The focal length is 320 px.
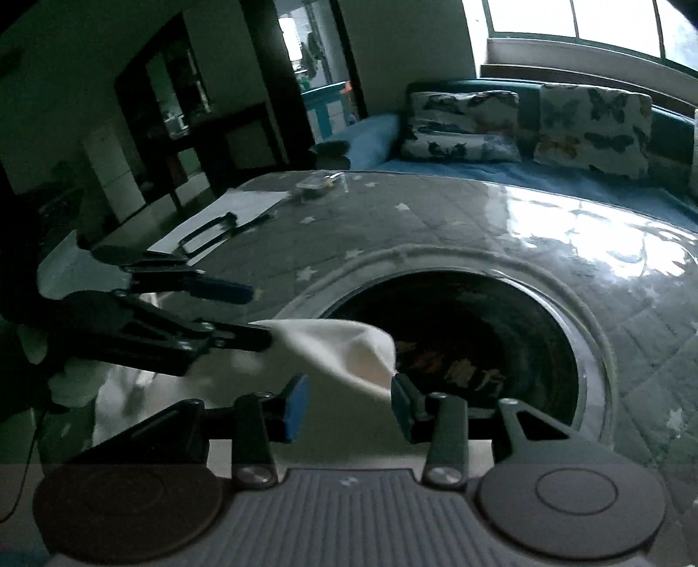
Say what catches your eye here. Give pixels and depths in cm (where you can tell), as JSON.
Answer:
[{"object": "garment", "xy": [340, 344]}, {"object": "paper sheet", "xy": [244, 205], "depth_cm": 58.5}]

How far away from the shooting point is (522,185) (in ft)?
3.570

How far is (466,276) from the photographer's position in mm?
311

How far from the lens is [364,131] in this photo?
1.414 metres

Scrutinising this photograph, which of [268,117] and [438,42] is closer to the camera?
[438,42]

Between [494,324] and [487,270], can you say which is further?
[487,270]

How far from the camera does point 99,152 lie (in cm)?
305.0

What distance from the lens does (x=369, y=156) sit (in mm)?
1425

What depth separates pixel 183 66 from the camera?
2457 mm

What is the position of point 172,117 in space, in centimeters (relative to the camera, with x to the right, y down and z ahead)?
(-267.2, -281.5, 381.9)

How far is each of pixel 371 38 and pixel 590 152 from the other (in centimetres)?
143.4

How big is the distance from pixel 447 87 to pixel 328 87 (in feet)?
6.281

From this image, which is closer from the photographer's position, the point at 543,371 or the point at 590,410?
the point at 590,410

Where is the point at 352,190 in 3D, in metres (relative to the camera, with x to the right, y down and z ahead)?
(0.006, -0.188, 0.522)

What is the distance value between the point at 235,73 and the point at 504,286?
298.9cm

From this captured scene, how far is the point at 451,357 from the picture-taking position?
24.7 centimetres

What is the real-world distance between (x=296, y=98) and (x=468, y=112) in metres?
1.646

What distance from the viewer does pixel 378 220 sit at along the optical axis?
0.427m
